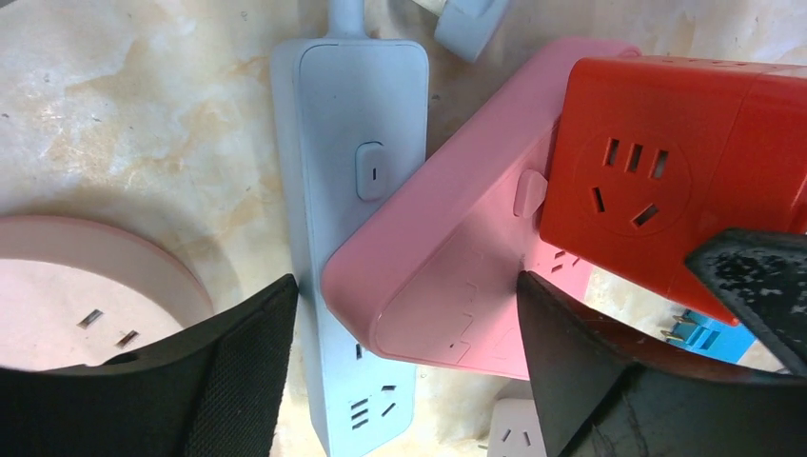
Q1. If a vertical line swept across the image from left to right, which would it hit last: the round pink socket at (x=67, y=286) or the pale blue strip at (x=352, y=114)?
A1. The pale blue strip

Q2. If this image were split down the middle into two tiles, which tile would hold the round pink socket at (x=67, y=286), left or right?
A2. Left

